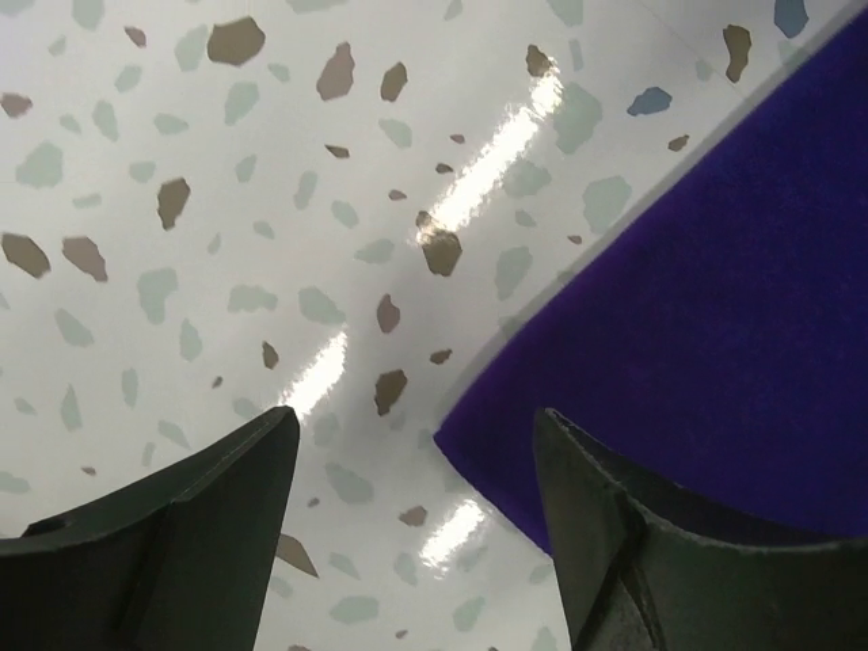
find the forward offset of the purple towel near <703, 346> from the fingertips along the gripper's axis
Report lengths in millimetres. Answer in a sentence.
Counting only the direction the gripper points, the purple towel near <703, 346> is ahead of the jaw tips by 46 millimetres.
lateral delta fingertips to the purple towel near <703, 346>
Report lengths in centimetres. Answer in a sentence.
The side-to-side move that centers the gripper on the purple towel near <703, 346> is 10.6 centimetres to the right.
